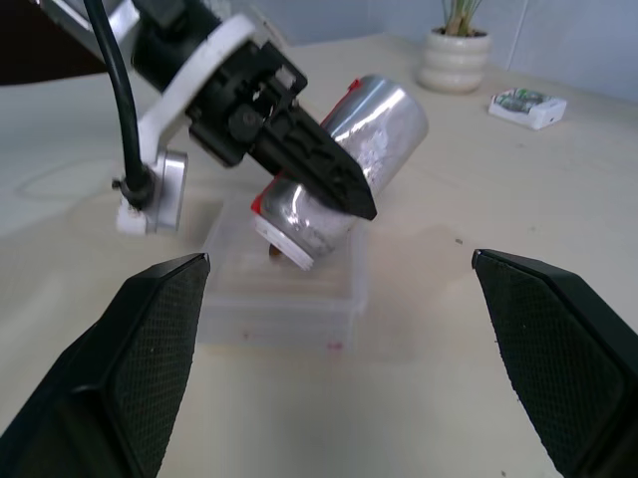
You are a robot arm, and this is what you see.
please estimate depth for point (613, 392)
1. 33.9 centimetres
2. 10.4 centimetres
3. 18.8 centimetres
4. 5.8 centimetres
4.
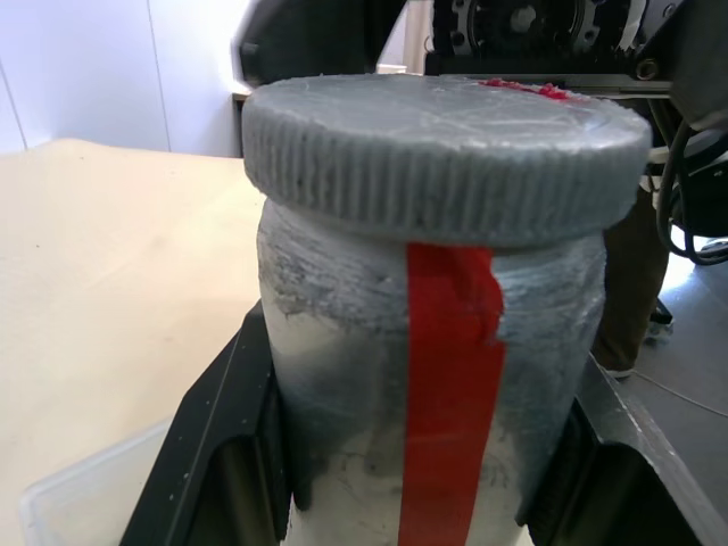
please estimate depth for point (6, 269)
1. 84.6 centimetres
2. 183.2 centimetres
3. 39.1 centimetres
3.
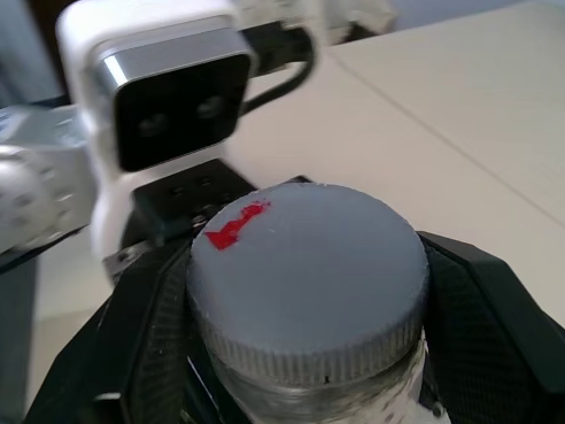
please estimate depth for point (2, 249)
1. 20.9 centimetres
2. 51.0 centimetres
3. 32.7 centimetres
1.
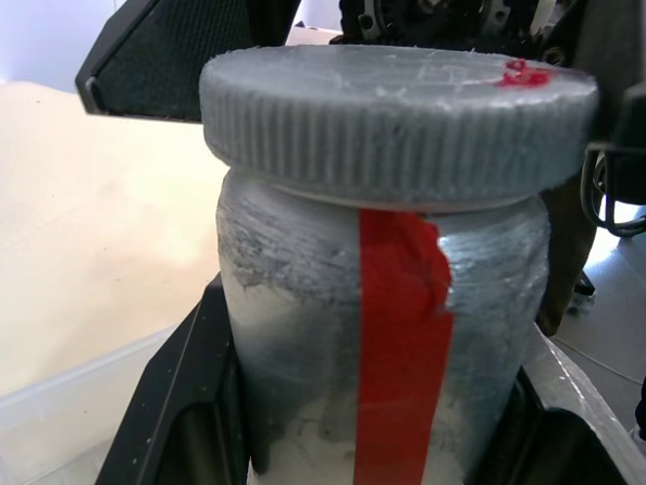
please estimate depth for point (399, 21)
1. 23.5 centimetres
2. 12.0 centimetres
2.
